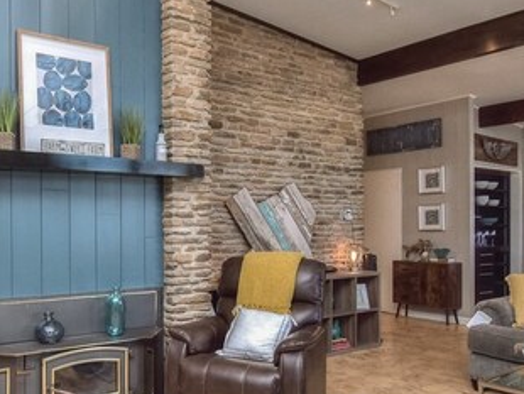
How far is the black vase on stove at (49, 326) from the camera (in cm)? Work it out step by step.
Edge pixels: (49, 311), (49, 344)
Physical size ≈ 19.8 cm
Apparent size = 344 - 311 = 33 px
Focal length ≈ 530 px
Depth = focal length * physical size / apparent size = 530 * 19.8 / 33 = 318.0 cm
